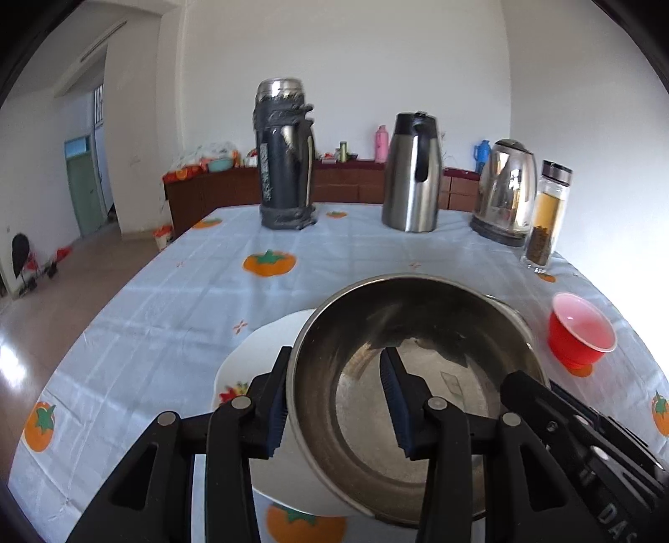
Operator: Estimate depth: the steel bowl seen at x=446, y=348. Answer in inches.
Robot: 5.9
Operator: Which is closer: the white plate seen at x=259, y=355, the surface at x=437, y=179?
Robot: white plate seen at x=259, y=355
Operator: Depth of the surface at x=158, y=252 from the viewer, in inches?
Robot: 95.2
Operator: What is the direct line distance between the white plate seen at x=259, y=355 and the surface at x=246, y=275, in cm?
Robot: 20.6
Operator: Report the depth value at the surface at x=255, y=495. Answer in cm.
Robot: 13.1
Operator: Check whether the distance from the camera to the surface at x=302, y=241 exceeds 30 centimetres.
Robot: yes
